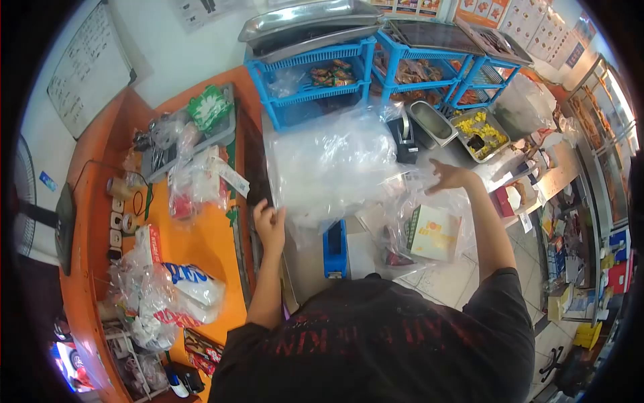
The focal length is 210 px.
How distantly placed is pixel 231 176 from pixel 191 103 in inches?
13.80

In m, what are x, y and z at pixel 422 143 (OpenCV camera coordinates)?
(0.293, -0.184, 0.583)

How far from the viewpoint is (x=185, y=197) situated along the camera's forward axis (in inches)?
20.93

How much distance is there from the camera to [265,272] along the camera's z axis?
429mm

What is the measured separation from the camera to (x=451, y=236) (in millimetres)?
392

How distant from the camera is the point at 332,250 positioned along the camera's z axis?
513mm

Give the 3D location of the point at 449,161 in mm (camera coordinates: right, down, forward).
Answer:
(424, -145, 630)

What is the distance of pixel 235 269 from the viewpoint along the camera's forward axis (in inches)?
21.77

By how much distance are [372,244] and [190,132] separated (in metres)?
0.70

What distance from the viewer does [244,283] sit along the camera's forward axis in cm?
54.1

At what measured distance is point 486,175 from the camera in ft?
1.89

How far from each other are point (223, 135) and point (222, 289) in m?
0.47

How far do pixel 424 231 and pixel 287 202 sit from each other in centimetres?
37.1

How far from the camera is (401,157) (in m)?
0.58

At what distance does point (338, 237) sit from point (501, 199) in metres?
0.58

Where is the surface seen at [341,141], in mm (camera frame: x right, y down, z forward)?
(33, -164, 540)

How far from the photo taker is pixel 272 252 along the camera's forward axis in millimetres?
449

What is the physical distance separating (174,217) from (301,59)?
611 mm
